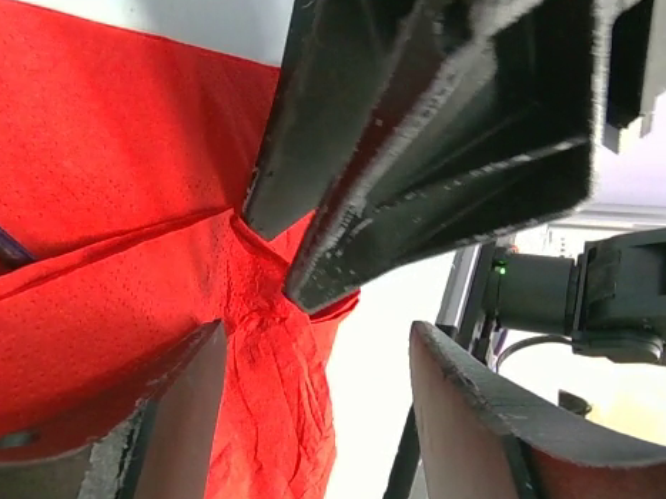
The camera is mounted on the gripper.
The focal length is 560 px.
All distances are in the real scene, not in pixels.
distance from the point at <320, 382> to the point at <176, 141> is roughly 10.1 centimetres
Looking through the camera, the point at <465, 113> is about 13.3 centimetres away.
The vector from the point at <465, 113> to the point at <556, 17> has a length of 2.7 centimetres.
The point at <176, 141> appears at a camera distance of 14.3 centimetres.
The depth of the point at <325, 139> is 15.3 centimetres.
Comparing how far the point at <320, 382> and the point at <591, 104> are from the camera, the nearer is the point at <591, 104>.
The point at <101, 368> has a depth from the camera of 12.4 centimetres.
